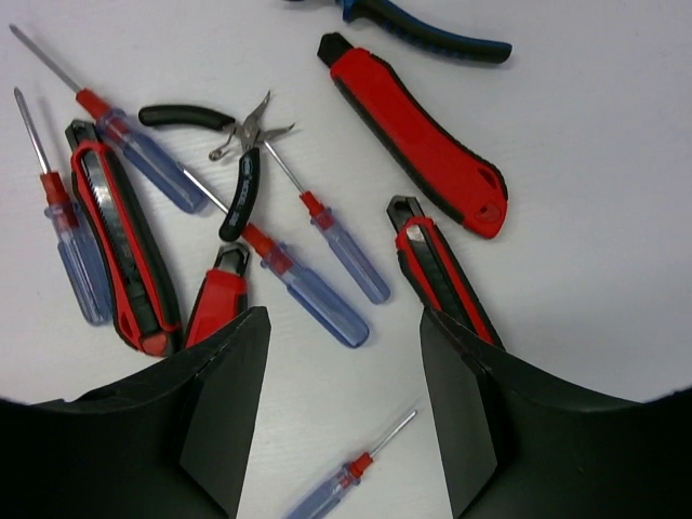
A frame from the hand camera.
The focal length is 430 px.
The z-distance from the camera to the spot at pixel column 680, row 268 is 0.267 m.
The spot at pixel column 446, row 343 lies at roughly 0.107 m from the camera.
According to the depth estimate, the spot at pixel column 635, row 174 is 0.264 m from the camera.
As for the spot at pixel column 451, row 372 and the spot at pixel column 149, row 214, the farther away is the spot at pixel column 149, row 214.
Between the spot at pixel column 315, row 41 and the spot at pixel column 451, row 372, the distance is 0.236 m.
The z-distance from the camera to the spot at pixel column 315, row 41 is 0.267 m.
